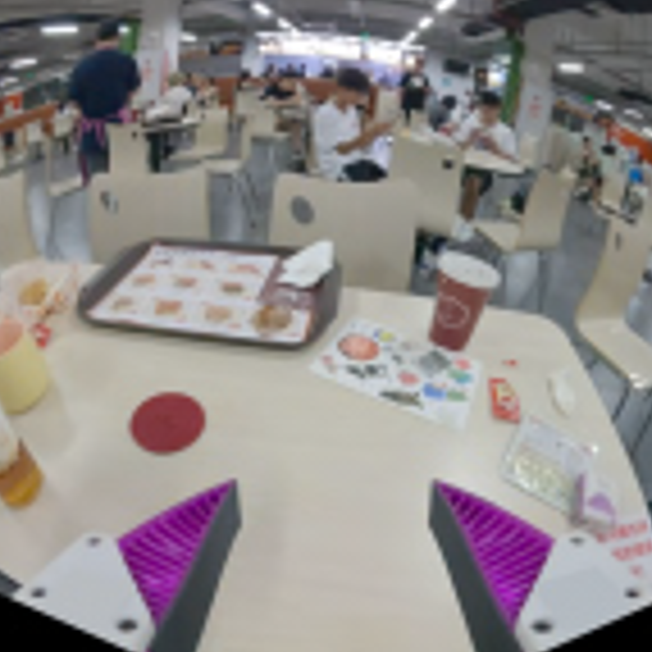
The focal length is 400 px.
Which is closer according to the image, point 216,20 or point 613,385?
point 613,385

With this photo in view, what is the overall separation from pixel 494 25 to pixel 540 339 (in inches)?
289.50

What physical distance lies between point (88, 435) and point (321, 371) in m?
0.305

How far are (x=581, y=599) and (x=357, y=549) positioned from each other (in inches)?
11.66

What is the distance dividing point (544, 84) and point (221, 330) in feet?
23.221

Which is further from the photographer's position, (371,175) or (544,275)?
(371,175)

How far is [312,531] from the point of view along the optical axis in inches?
13.10

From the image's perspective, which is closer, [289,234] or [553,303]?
[289,234]

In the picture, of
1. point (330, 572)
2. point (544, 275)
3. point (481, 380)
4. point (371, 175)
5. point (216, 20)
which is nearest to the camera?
point (330, 572)

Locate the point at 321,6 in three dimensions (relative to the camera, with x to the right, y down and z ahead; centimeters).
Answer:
(-14.5, -606.5, 569.5)

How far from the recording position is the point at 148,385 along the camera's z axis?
0.467m

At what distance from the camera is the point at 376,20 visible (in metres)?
6.028

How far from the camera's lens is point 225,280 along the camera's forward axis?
67.3 centimetres

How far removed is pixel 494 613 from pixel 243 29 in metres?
8.732

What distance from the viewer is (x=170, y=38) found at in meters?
5.237

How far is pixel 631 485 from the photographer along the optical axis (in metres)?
0.370

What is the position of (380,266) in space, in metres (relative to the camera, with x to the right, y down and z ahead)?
(0.134, -0.147, 0.970)

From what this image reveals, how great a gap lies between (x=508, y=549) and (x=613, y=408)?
208.7 cm

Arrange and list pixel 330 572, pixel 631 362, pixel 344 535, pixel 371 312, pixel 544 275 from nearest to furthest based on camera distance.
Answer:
pixel 330 572, pixel 344 535, pixel 371 312, pixel 631 362, pixel 544 275

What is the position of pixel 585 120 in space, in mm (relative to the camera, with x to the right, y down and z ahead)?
(4921, -4012, 5628)

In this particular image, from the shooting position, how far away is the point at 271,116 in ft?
12.471

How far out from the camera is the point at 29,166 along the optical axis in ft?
15.958

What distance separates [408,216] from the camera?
93.3 centimetres
